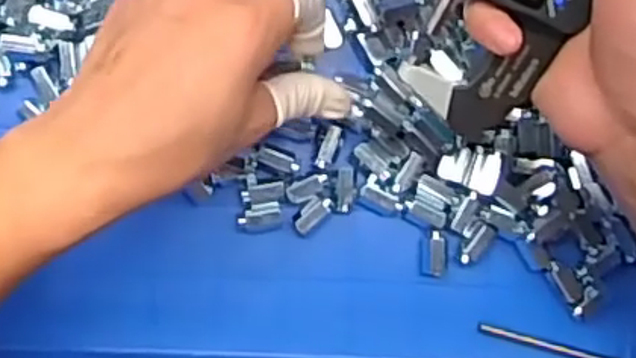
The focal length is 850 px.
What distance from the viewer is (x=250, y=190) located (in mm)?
416

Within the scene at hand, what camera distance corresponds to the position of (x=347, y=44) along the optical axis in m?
0.415

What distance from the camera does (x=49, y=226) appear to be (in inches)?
11.79

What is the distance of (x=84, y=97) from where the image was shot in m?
0.313

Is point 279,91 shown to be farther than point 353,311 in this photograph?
No

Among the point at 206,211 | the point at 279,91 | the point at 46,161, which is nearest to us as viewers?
the point at 46,161

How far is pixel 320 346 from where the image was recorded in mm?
435

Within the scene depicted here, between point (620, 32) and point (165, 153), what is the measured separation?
0.529ft

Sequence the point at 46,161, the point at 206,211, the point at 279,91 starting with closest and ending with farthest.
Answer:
the point at 46,161
the point at 279,91
the point at 206,211

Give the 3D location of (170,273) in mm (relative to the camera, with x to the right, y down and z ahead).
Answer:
(-73, 46, 413)

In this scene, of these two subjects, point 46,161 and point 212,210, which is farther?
point 212,210

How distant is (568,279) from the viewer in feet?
1.401

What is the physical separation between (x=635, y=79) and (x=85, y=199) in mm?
193

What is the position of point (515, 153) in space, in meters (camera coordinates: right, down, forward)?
(0.094, -0.012, 0.419)

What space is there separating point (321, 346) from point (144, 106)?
7.12 inches

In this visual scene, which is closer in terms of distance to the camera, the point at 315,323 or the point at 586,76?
the point at 586,76

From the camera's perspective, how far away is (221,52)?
312 mm

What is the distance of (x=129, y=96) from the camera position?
0.309 meters

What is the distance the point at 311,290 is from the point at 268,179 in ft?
0.200

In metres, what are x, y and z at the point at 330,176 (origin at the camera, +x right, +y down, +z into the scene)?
(0.006, -0.001, 0.415)

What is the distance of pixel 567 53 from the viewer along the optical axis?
320mm

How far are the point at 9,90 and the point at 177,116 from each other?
0.144 meters

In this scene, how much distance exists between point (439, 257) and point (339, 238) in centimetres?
4.9
